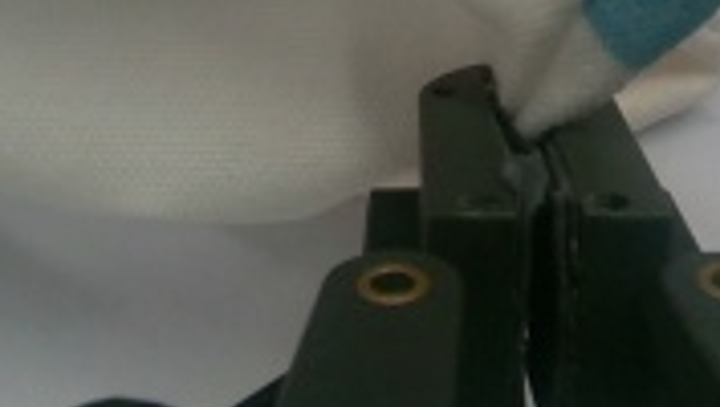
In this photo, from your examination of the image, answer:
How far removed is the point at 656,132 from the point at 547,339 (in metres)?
0.09

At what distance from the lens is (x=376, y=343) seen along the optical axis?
0.07m

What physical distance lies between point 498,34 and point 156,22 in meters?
0.04

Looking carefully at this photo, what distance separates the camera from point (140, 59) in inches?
4.54

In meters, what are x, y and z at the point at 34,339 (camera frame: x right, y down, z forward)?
(-0.054, 0.022, 0.156)

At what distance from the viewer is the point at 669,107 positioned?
0.15 metres

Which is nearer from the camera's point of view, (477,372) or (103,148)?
(477,372)

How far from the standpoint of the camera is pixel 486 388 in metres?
0.08

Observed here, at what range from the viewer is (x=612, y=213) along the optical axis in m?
0.08

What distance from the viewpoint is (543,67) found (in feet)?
0.31

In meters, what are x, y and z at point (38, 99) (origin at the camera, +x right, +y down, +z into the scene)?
(-0.041, -0.014, 0.117)

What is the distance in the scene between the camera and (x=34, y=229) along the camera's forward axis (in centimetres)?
16.5

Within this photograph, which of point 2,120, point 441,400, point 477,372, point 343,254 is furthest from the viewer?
point 343,254

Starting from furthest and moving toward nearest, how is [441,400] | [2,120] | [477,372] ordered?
[2,120] > [477,372] > [441,400]

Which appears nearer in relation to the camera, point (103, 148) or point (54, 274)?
point (103, 148)

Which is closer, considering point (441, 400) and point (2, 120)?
point (441, 400)

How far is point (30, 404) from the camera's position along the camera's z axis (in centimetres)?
15.1

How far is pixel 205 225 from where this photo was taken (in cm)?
16.1

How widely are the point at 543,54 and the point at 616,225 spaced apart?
23 mm

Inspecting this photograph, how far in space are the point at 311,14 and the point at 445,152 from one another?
3.2 cm

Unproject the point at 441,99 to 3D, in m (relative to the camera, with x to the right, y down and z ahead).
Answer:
(0.010, -0.012, 0.103)

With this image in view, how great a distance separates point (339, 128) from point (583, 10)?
0.144 ft

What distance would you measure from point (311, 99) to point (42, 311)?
0.07 metres
